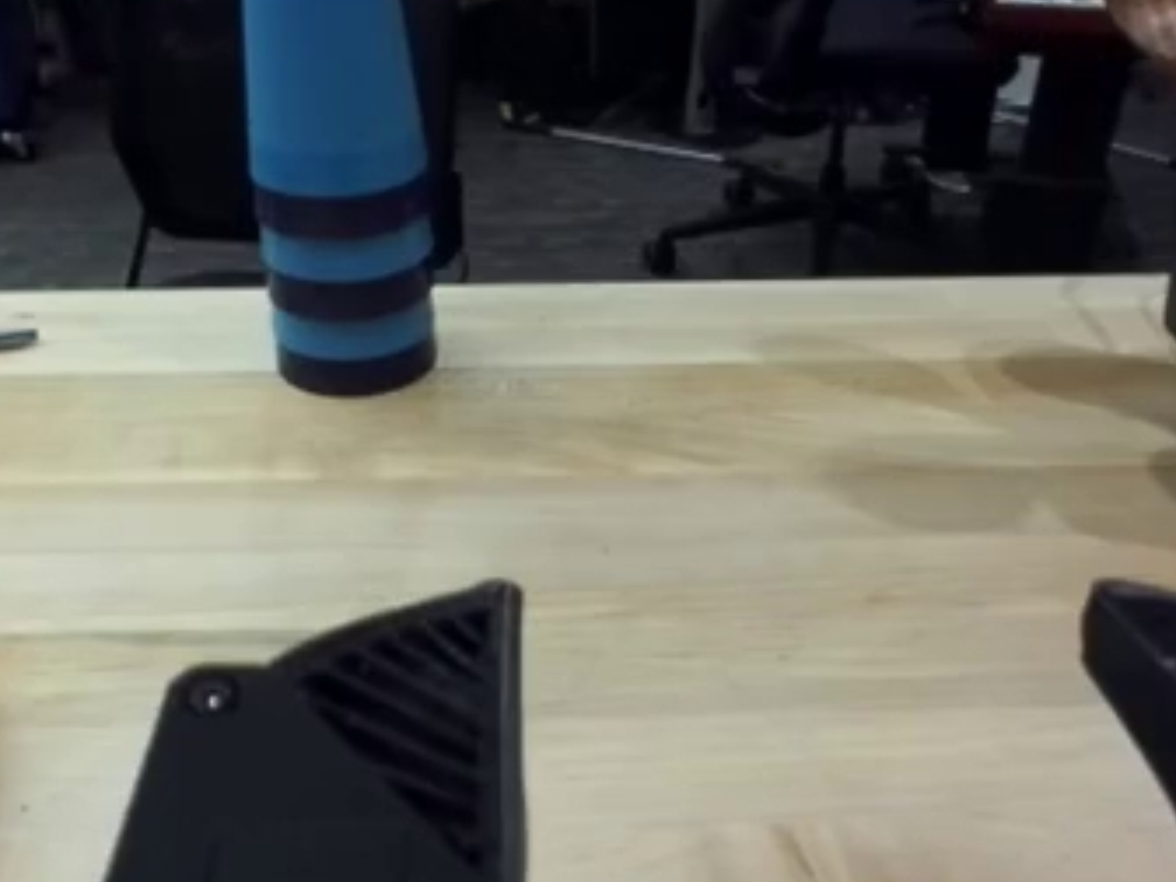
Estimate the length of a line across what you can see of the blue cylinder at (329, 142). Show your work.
Physical size: about 7.0 cm
Edges: (253, 150), (420, 133)
Size in pixels = sqrt((420 - 253)^2 + (150 - 133)^2) = 168 px
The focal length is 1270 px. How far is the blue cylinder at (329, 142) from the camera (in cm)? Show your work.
Distance from the camera = focal length * physical size / size in pixels = 1270 * 7.0 / 168 = 52.9 cm
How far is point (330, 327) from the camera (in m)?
0.567
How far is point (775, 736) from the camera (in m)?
0.407
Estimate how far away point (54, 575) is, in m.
0.479
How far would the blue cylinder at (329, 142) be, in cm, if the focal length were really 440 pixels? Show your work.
Distance from the camera = focal length * physical size / size in pixels = 440 * 7.0 / 168 = 18.3 cm
